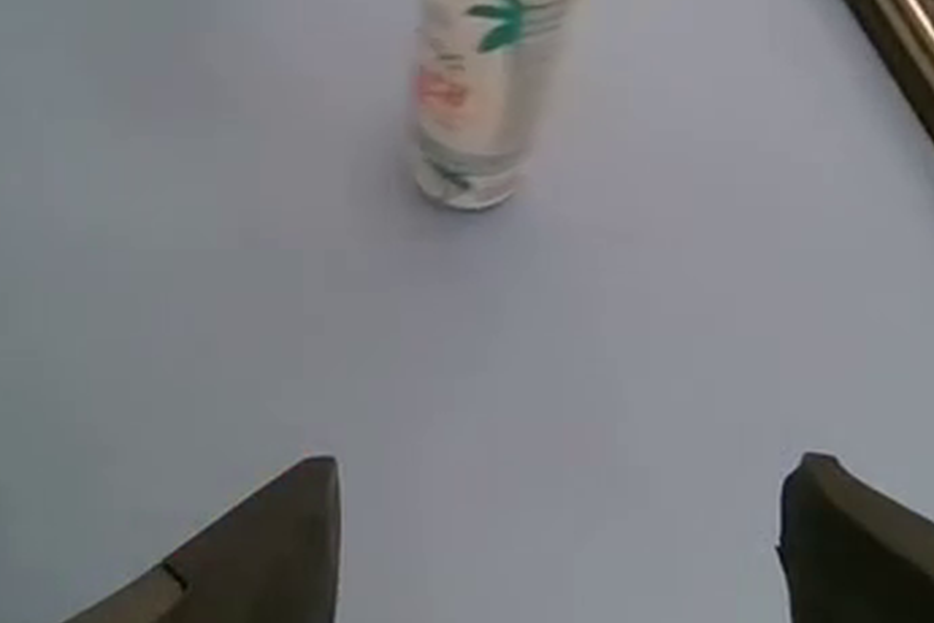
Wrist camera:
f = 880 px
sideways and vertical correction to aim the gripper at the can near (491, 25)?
The offset is 0.4 inches left and 2.2 inches up.

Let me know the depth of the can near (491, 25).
The camera is 12.0 inches from the can near (491, 25).

